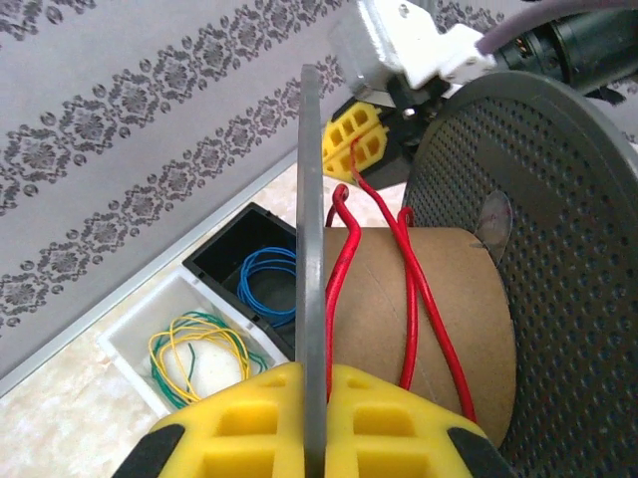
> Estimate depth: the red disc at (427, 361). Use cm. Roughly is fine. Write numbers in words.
not in frame
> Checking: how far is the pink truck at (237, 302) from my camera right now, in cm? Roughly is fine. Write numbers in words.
not visible
